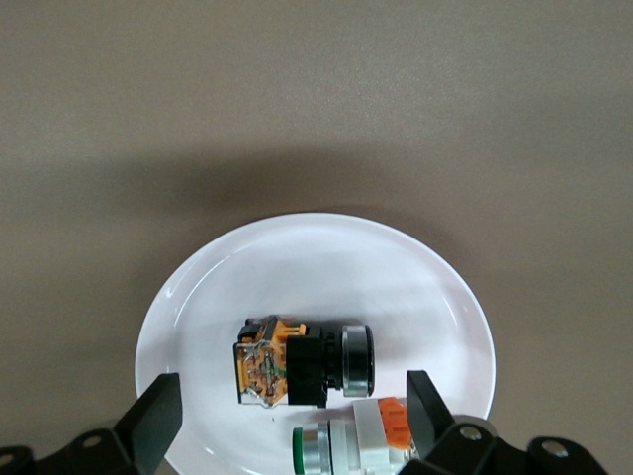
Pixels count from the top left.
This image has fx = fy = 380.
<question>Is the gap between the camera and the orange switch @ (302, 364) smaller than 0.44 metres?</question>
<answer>Yes.</answer>
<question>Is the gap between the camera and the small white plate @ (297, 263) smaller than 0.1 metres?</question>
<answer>No.</answer>
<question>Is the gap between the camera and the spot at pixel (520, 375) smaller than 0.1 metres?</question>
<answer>No.</answer>
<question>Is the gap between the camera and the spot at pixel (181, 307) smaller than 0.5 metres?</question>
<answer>Yes.</answer>
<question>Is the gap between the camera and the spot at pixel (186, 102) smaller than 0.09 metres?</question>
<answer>No.</answer>
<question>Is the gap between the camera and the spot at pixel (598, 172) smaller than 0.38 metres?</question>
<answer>Yes.</answer>
